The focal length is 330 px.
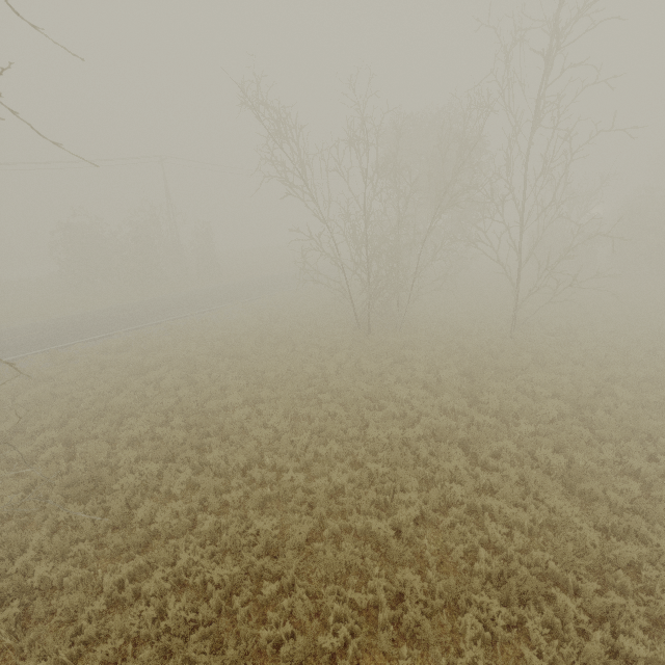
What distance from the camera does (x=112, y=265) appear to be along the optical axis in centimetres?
3084

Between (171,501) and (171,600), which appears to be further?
(171,501)

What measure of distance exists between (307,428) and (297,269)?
29.4 metres

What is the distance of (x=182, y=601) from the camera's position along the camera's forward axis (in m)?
6.10

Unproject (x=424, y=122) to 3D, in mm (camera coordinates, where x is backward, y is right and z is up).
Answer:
(-26141, 7230, 16542)

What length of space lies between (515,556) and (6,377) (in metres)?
21.2

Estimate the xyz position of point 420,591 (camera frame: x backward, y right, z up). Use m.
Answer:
(-6.47, 1.71, -5.04)

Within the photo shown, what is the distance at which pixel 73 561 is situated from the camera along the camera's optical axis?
7.14m

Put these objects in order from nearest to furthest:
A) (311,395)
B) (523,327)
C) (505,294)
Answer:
(311,395) < (523,327) < (505,294)

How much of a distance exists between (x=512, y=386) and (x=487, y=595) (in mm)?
8299

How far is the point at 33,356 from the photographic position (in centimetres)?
1753

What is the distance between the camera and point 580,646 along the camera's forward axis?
5.46 meters

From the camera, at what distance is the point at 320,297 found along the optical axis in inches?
992

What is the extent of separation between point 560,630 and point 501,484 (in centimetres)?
307

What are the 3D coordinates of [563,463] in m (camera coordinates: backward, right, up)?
(-8.91, 6.19, -3.52)

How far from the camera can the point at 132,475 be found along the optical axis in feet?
29.1

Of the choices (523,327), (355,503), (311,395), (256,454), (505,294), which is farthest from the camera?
(505,294)

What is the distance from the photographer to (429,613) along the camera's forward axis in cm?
617

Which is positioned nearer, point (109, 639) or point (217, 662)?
point (217, 662)

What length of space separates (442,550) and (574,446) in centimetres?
527

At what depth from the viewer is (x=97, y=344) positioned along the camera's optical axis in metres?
19.2

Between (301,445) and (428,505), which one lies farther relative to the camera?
(301,445)
